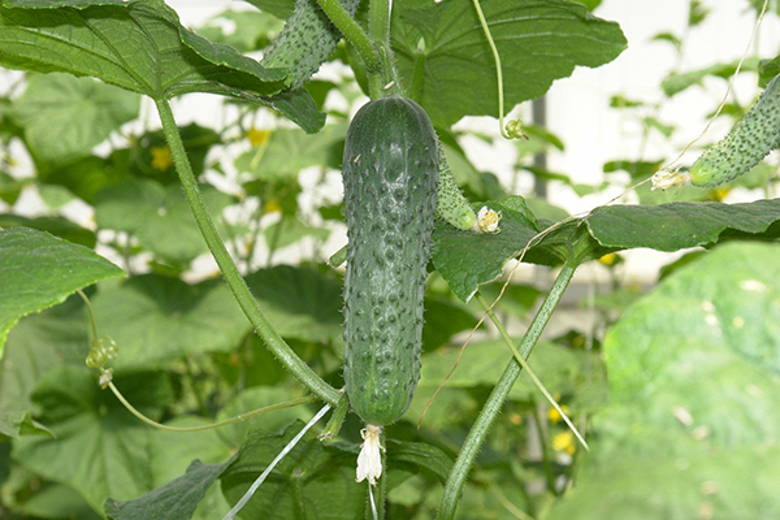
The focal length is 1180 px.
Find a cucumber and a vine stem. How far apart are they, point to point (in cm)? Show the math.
Cucumber: pixel (388, 252), depth ≈ 43.4 cm
Vine stem: pixel (233, 269), depth ≈ 46.5 cm
Offset across the image ≈ 6.1 cm
Depth offset = 46.5 - 43.4 = 3.1 cm
Total distance = √(offset across the image² + depth offset²) = √(6.1² + 3.1²) = 6.8 cm
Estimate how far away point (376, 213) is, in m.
0.438
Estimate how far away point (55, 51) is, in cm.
48.0
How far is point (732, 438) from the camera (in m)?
0.327
